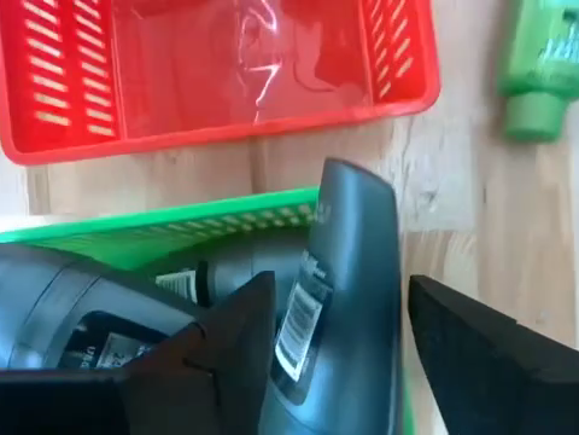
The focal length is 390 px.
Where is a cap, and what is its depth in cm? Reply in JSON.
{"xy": [536, 108], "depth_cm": 15.5}
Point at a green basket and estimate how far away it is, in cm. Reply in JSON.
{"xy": [126, 241], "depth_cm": 14.9}
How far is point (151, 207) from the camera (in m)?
0.192
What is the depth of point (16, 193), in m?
0.198
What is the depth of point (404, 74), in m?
0.142
